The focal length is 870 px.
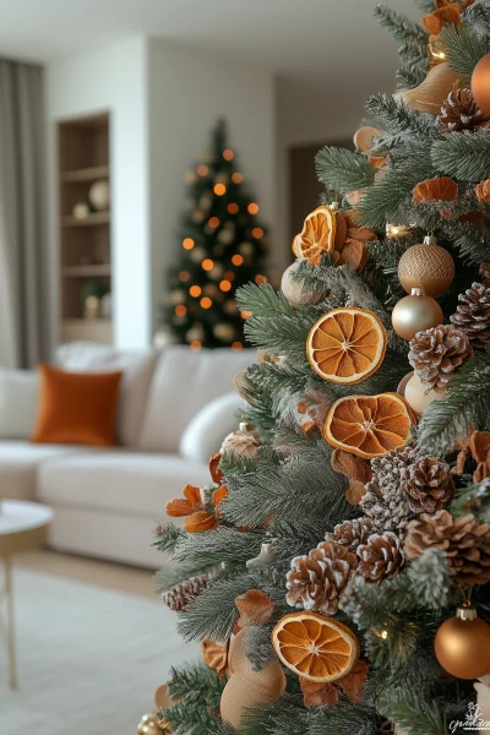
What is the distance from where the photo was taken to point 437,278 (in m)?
1.01

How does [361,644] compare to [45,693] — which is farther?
[45,693]

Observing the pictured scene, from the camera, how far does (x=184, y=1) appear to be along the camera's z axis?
5.33 m

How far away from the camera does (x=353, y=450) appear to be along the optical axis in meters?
1.02

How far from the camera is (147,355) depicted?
4457 mm

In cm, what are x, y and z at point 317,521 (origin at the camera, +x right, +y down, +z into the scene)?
(9, 19, 108)

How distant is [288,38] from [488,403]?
18.5ft

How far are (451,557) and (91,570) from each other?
304 centimetres

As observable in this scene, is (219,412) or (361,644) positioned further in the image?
(219,412)

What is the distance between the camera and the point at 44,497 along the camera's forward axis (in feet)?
12.9

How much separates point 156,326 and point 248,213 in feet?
3.63

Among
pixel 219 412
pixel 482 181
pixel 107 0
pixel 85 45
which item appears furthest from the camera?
pixel 85 45

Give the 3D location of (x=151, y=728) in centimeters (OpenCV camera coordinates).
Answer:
(-14, 54, 130)

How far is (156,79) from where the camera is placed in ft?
20.5

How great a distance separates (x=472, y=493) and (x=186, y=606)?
47 cm

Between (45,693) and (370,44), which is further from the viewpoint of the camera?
(370,44)

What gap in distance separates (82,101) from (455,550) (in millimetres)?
6378

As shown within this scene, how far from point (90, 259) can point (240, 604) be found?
21.1ft

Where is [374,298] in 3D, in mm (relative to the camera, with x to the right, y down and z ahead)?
(162, -87, 1094)

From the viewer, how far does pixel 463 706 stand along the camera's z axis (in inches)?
37.9

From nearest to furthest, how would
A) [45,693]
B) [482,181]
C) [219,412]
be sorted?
[482,181]
[45,693]
[219,412]

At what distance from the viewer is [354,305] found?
1.10m

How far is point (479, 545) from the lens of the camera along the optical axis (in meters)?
0.84
